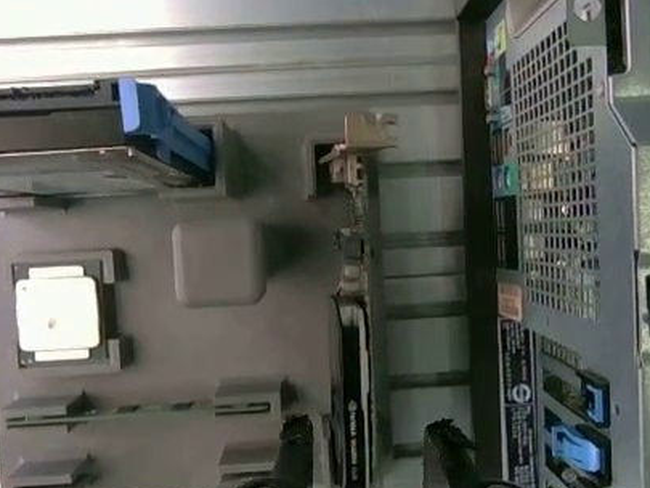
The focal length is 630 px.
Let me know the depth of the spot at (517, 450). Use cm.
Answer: 34.0 cm
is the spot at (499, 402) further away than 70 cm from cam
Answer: no
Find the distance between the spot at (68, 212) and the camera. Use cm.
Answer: 34.8 cm
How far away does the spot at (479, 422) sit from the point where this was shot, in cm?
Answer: 34.2 cm
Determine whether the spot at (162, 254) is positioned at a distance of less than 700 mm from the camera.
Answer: yes
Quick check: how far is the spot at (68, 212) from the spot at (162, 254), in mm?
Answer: 56 mm
